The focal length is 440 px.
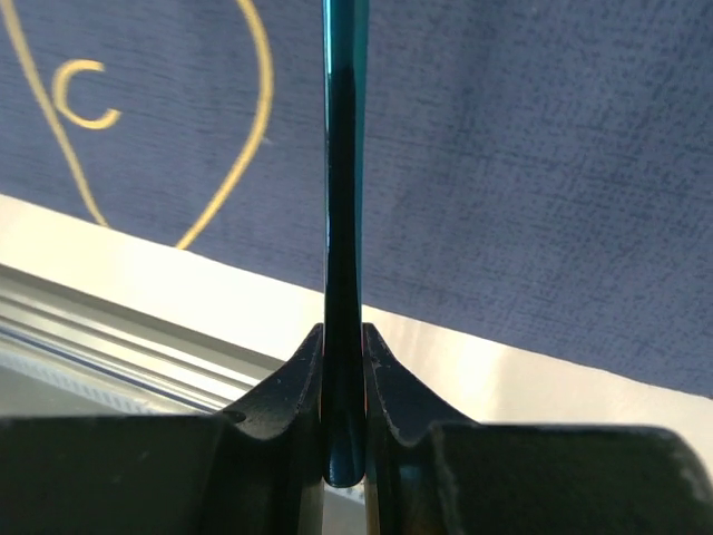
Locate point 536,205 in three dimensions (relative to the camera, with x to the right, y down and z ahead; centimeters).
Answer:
(6.3, -2.3, 15.3)

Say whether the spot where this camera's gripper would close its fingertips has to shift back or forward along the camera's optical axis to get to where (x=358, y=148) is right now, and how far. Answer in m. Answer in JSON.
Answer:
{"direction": "back", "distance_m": 0.045}

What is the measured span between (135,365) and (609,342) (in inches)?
12.65

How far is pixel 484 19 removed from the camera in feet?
0.40

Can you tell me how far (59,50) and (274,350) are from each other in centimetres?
17.9

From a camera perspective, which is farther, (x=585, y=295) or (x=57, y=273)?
(x=57, y=273)

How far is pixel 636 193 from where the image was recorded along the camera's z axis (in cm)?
14.0

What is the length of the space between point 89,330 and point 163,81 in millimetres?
233

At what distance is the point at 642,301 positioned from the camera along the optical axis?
16.3cm

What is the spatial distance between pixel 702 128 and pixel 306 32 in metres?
0.12

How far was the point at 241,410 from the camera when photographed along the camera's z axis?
0.257 feet

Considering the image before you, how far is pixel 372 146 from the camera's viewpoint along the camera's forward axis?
159mm

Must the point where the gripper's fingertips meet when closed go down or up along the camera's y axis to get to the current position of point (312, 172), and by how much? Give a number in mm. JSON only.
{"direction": "up", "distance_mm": 59}

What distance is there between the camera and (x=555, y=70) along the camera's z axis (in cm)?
12.5

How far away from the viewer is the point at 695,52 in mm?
113

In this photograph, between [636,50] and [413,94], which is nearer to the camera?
[636,50]

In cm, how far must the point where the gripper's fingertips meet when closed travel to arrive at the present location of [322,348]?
3.1

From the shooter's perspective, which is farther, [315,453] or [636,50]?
[636,50]

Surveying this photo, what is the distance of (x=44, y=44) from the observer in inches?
6.82

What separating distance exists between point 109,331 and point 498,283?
278 mm

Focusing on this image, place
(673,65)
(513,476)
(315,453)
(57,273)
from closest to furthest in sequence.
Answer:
(513,476)
(315,453)
(673,65)
(57,273)

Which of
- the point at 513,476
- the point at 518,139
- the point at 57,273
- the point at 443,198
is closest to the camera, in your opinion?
the point at 513,476

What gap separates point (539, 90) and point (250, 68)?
9.7cm

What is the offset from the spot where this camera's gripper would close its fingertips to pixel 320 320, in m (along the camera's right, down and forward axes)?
(-0.016, 0.006, 0.086)

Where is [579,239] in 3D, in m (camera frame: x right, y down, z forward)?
(0.080, -0.012, 0.156)

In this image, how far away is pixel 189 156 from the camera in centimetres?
18.6

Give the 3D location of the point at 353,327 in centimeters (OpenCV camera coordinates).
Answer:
(-0.1, 1.5, 11.5)
